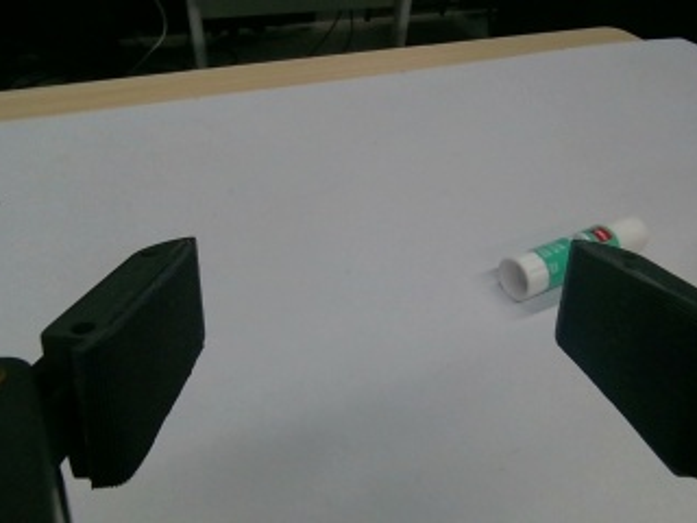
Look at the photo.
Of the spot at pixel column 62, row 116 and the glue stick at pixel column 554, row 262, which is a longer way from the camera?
The spot at pixel column 62, row 116, I'd say.
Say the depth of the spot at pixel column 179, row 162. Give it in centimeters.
I'd say 33.9 cm.
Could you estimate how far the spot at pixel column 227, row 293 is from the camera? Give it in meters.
Roughly 0.260 m from the viewpoint.
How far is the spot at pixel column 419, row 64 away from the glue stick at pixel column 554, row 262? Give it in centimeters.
Approximately 34.2 cm.
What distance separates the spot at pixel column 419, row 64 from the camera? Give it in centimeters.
The spot at pixel column 419, row 64 sits about 52.1 cm away.
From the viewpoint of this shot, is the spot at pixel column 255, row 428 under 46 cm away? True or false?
true
